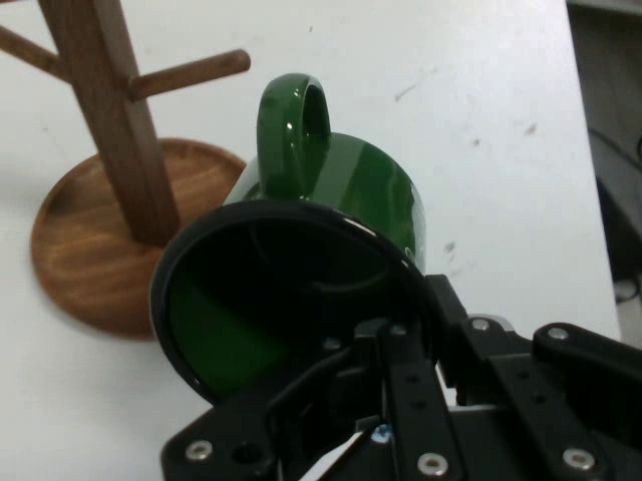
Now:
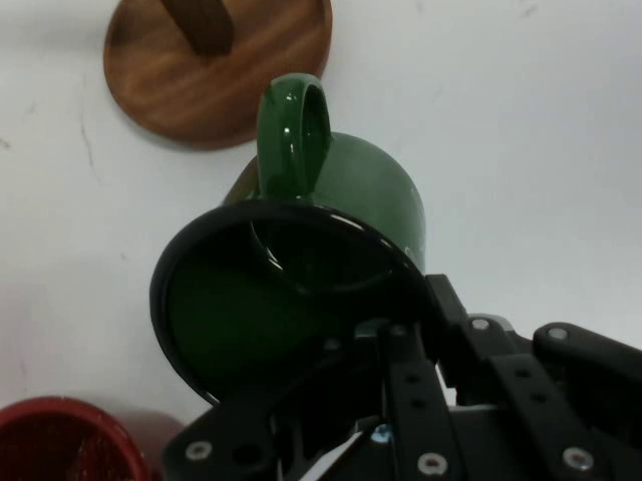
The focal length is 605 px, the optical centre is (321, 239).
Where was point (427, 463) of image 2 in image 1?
on the gripper
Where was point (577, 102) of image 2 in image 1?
hidden
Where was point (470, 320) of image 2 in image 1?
on the gripper
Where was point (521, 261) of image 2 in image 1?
out of view
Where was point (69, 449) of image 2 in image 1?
out of view
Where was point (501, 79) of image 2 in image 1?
hidden
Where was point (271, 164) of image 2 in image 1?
moved
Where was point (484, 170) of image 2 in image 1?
hidden
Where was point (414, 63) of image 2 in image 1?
hidden
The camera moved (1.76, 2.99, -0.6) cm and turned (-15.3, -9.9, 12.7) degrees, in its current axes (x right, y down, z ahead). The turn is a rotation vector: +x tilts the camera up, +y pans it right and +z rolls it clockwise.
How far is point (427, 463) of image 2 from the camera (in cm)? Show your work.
In image 1: it moves with the camera, so can't triangulate
Depth by eye ≈ 9.5 cm
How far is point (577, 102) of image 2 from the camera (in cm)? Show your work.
In image 1: hidden, so can't triangulate
Depth by eye ≈ 36.1 cm
